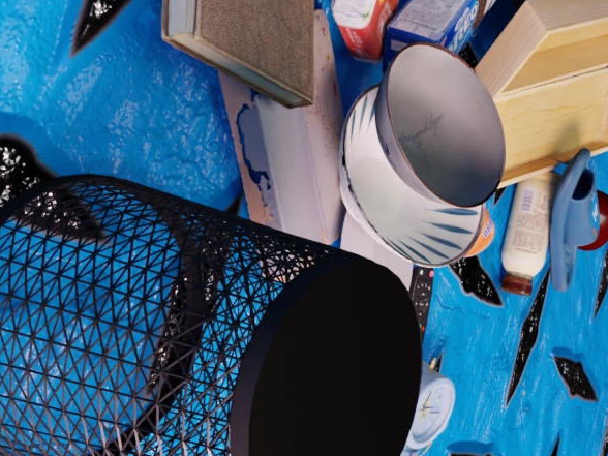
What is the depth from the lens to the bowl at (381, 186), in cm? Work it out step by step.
Opposite edges: (345, 120), (463, 257)
Physical size across the line of sight ≈ 16.8 cm
Size in pixels = √((463 − 345)² + (257 − 120)²) = 181 px
Focal length ≈ 950 px
Distance from the camera = focal length × physical size / size in pixels = 950 × 16.8 / 181 = 88.2 cm
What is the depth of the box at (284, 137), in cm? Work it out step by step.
Opposite edges: (318, 10), (332, 243)
Physical size across the line of sight ≈ 20.6 cm
Size in pixels = √((332 − 318)² + (243 − 10)²) = 233 px
Distance from the camera = focal length × physical size / size in pixels = 950 × 20.6 / 233 = 84.0 cm
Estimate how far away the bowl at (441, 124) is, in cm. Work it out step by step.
Opposite edges: (440, 46), (440, 202)
Physical size across the line of sight ≈ 13.7 cm
Size in pixels = 202 − 46 = 156 px
Distance from the camera = focal length × physical size / size in pixels = 950 × 13.7 / 156 = 83.4 cm
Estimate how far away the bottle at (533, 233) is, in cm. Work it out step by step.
Opposite edges: (537, 174), (517, 294)
Physical size across the line of sight ≈ 15.6 cm
Size in pixels = √((537 − 517)² + (294 − 174)²) = 122 px
Distance from the camera = focal length × physical size / size in pixels = 950 × 15.6 / 122 = 121.5 cm
